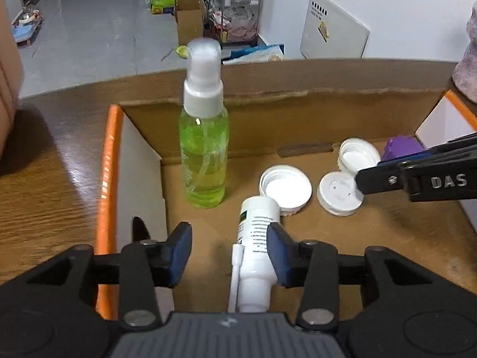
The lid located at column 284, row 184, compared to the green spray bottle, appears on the right side in the image.
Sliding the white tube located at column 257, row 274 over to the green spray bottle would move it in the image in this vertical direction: up.
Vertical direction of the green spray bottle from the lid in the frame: up
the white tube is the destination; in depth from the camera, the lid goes closer
